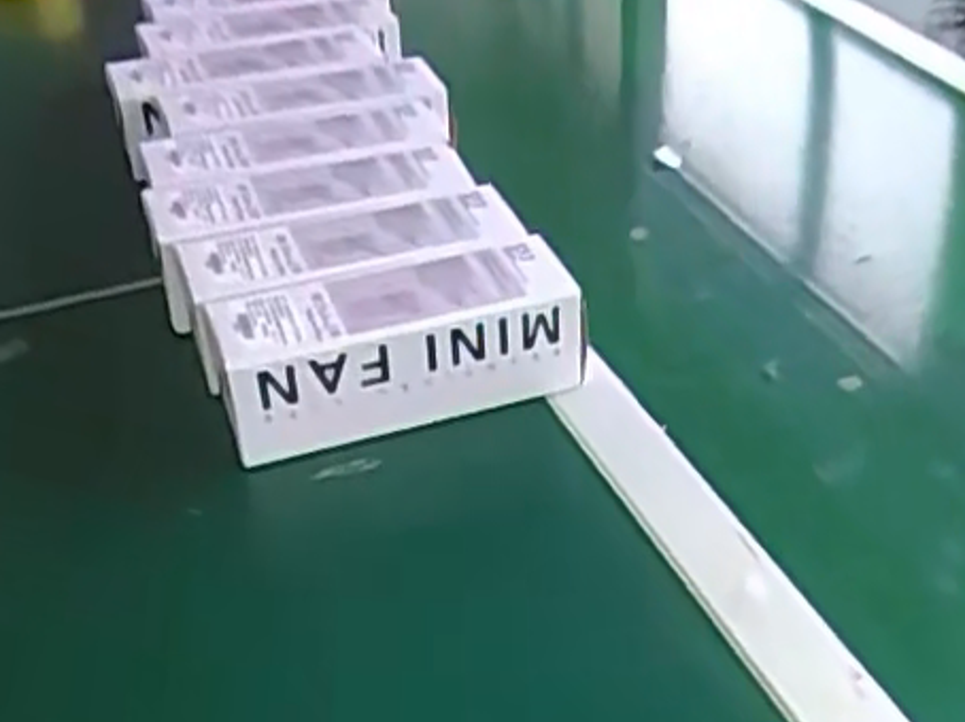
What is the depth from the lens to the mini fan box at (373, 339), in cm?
65.0
